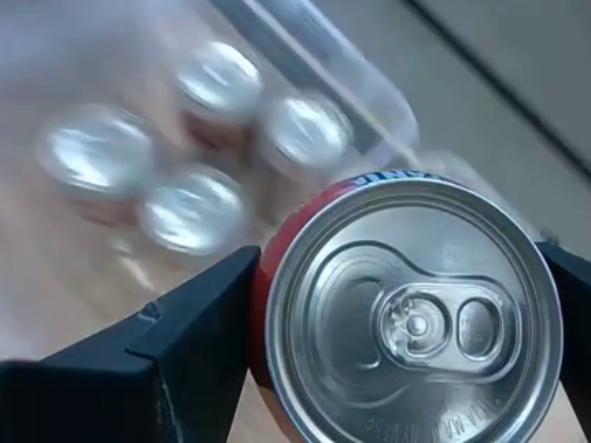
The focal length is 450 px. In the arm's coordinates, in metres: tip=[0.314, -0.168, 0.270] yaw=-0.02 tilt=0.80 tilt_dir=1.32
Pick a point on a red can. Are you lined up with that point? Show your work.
Red can: pixel (405, 313)
Going straight down, the gripper lands at: (404, 271)
Gap right in the image ~ -0.007 m
Gap up in the image ~ -0.013 m
Image right, in the arm's axes = (cos(yaw), sin(yaw)) = (cos(-0.02), sin(-0.02)) = (1.000, -0.020)
Image up, in the arm's axes = (-sin(yaw), cos(yaw)) = (0.020, 1.000)
Move = gap right * image right + gap up * image up = -0.007 * (1.000, -0.020) + (-0.013) * (0.020, 1.000) = (-0.007, -0.013) m
Goal = tip + move = (0.314, -0.168) + (-0.007, -0.013) = (0.307, -0.181) m
Length of the move = sqrt((-0.007)**2 + (-0.013)**2) = 0.015 m
Lined up (within 0.02 m)? 0.015 < 0.02, so yes
